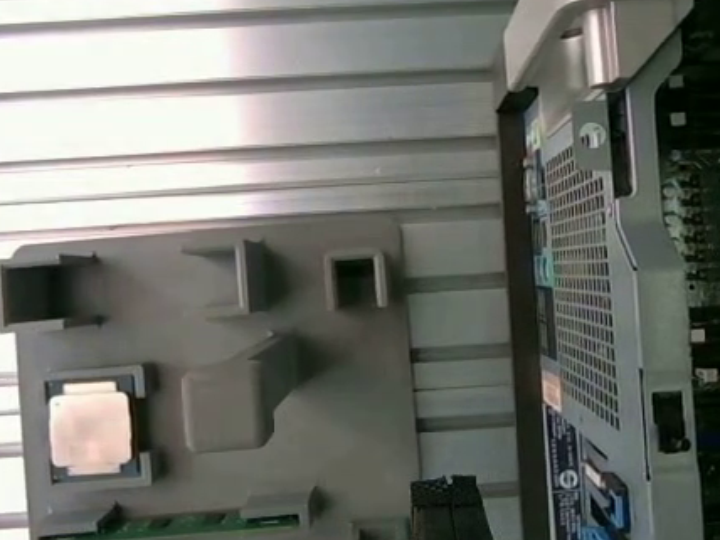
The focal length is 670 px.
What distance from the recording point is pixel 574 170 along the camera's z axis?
0.887 feet

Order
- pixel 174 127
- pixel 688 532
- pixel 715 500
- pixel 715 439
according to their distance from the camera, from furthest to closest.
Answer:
pixel 174 127
pixel 715 439
pixel 715 500
pixel 688 532

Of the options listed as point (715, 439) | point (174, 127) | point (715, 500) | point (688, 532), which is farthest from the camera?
point (174, 127)

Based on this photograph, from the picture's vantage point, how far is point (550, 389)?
0.34 meters

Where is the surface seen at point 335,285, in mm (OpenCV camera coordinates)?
(-12, 8, 340)

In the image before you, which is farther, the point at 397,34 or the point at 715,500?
the point at 397,34

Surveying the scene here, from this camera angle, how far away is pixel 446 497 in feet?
0.48

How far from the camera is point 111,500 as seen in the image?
0.38m

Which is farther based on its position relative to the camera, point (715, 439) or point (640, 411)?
point (715, 439)

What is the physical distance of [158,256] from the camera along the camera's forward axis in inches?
15.02

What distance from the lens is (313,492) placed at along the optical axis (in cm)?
37.6

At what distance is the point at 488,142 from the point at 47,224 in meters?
0.26

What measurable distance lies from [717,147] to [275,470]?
0.30 metres

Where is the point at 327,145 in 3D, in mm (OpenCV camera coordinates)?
(-18, -71, 383)

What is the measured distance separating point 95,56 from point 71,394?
0.19 m

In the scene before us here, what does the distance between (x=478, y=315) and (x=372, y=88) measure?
0.14 m

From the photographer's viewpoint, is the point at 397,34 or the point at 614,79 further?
the point at 397,34

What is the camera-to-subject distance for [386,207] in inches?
15.01

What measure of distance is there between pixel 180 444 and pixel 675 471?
266mm

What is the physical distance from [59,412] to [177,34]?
8.64 inches

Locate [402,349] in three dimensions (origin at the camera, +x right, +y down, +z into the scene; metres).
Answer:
(0.024, 0.044, 0.376)

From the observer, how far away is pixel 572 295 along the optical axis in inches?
11.32

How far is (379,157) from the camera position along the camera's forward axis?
15.02 inches
